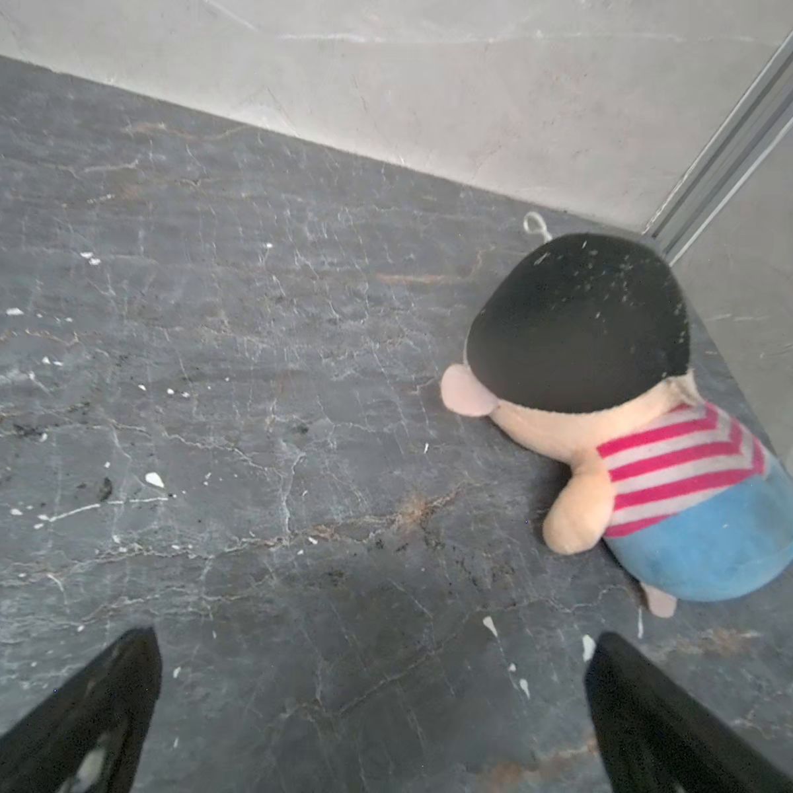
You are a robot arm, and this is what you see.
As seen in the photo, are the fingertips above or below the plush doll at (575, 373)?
Below.
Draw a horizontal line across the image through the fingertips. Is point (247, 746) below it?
Yes.
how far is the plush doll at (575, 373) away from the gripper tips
15.1 cm.
